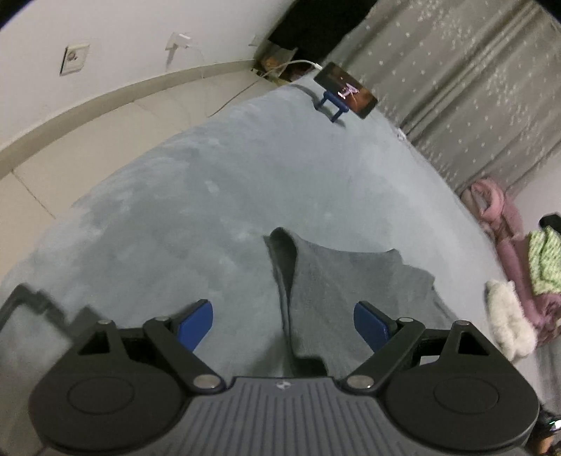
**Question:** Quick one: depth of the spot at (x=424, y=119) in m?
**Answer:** 1.80 meters.

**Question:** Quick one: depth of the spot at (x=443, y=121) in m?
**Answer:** 1.75 meters.

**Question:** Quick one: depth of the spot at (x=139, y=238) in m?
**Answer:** 0.14 meters.

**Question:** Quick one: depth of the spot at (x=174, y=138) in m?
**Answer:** 0.22 meters.

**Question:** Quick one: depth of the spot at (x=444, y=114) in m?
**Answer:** 1.71 meters.

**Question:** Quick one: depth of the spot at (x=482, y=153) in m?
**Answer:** 1.78 meters.

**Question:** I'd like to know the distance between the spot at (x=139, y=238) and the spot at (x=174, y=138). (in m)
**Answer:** 0.12 meters.

